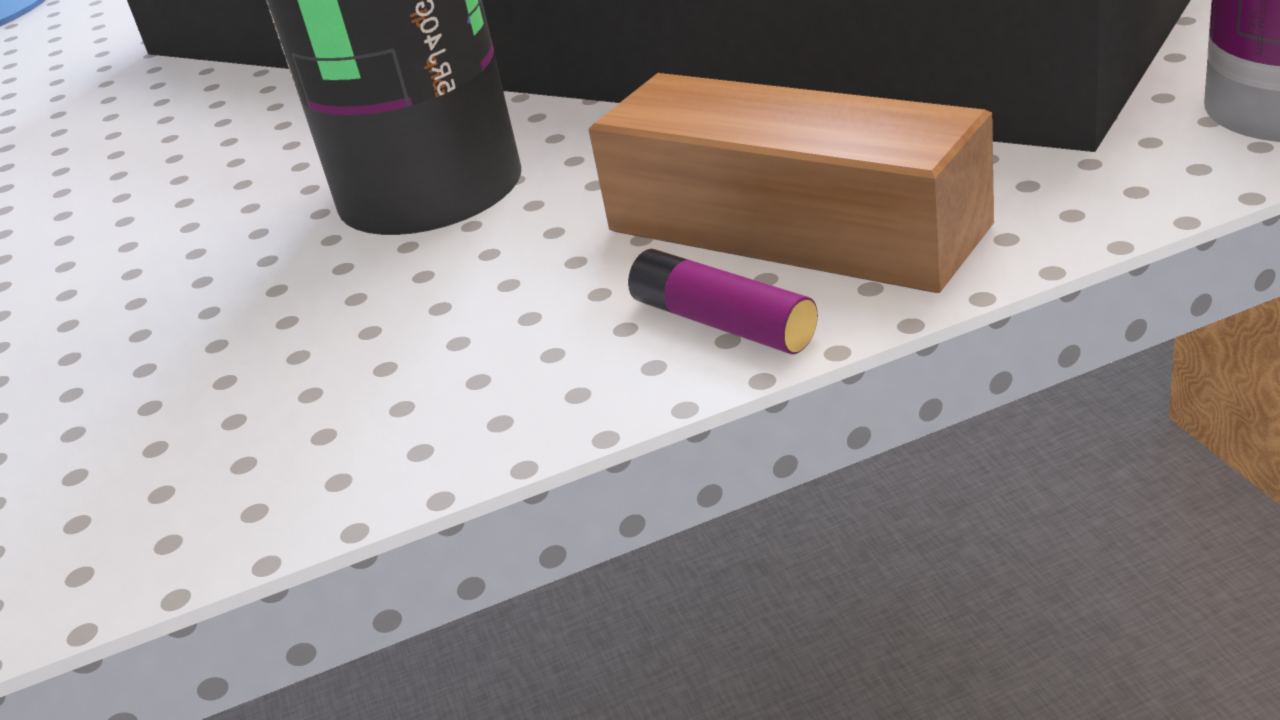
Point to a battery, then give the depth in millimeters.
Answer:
[724,300], 330 millimeters

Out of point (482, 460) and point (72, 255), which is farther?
point (72, 255)

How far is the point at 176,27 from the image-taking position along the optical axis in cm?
56.3

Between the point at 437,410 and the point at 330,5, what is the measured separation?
0.392ft

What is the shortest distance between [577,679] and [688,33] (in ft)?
3.16

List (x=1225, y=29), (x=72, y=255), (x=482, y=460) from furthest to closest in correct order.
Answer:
(x=72, y=255) → (x=1225, y=29) → (x=482, y=460)

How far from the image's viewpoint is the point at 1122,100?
39.9cm

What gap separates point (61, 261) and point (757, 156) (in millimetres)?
233

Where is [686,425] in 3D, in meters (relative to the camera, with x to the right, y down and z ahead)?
(0.011, 0.015, 0.312)

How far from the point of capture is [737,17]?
419 millimetres

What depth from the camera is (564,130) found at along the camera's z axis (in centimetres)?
45.2

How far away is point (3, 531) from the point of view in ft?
1.06

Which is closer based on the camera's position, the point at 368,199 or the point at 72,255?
the point at 368,199

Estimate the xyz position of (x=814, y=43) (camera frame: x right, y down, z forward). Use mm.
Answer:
(52, -95, 410)

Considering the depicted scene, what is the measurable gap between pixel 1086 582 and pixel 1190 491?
16.9 centimetres

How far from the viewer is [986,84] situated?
38.8 centimetres

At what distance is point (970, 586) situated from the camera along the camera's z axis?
1.31 metres

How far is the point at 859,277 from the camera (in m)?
0.35
